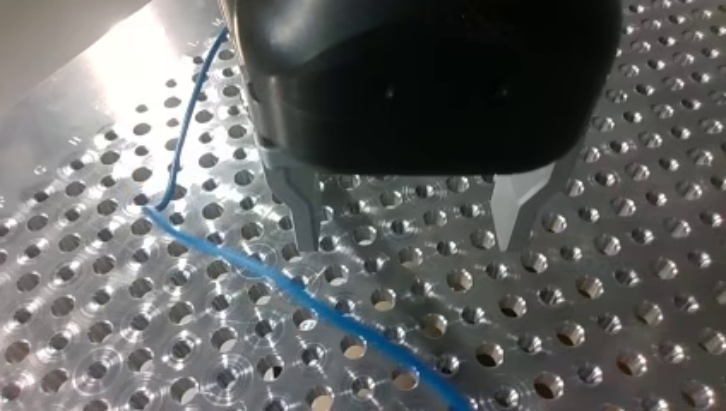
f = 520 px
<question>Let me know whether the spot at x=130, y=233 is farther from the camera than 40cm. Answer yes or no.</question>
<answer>No.</answer>
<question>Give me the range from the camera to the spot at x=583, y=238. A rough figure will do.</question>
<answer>About 0.19m.</answer>
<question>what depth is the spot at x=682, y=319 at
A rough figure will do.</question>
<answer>About 0.17m.</answer>
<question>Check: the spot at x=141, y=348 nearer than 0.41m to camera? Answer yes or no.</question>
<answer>Yes.</answer>
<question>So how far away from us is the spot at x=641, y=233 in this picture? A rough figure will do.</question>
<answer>About 0.20m.</answer>
